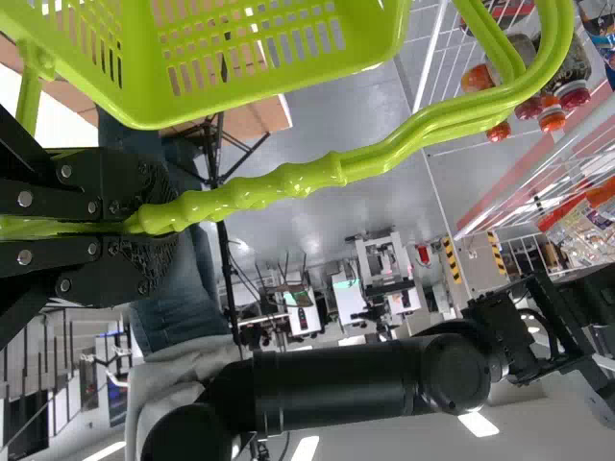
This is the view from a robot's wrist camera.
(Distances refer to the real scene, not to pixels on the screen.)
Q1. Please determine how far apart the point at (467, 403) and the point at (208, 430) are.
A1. Around 238 mm.

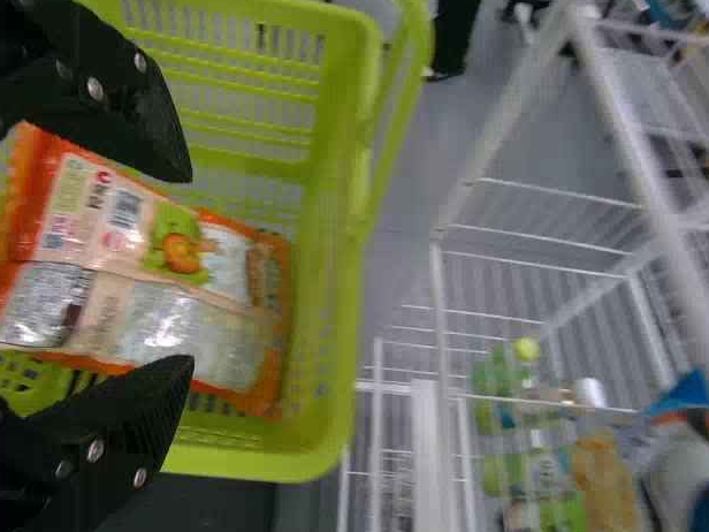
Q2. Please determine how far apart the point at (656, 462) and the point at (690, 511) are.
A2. Around 33 mm.

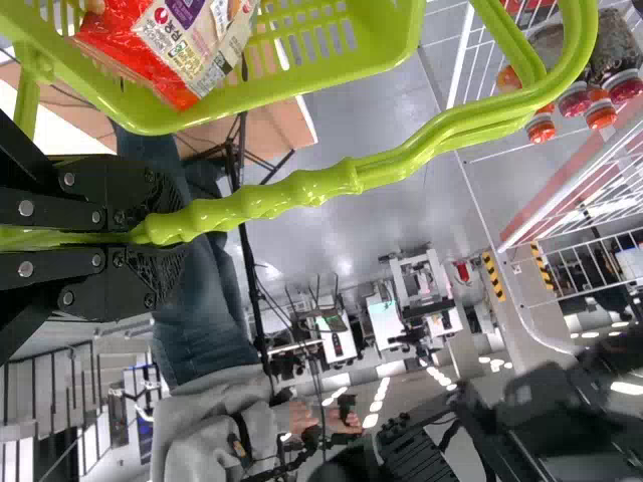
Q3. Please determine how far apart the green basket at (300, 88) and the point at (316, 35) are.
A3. Around 50 mm.

